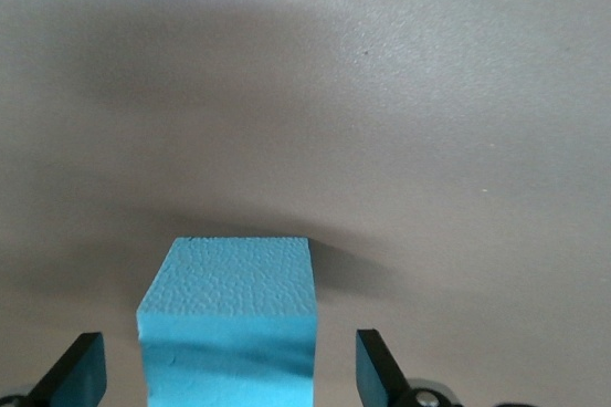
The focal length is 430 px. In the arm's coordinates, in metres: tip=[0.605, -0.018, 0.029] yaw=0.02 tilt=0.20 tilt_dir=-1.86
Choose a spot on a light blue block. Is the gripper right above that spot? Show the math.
Light blue block: at (231, 341)
Spot straight below the gripper: (232, 336)
Error right in the picture ≈ 0.002 m
Error up in the picture ≈ 0.017 m
Picture right, in the arm's axes = (cos(yaw), sin(yaw)) = (cos(0.02), sin(0.02)) = (1.000, 0.020)
Picture up, in the arm's axes = (-sin(yaw), cos(yaw)) = (-0.020, 1.000)
Move = error right × picture right + error up × picture up = 0.002 × (1.000, 0.020) + 0.017 × (-0.020, 1.000) = (0.002, 0.017) m
New position = tip + move = (0.605, -0.018) + (0.002, 0.017) = (0.607, -0.001) m
Distance to move = √(0.002² + 0.017²) = 0.017 m
Lined up (within 0.02 m)? 0.017 < 0.02, so yes
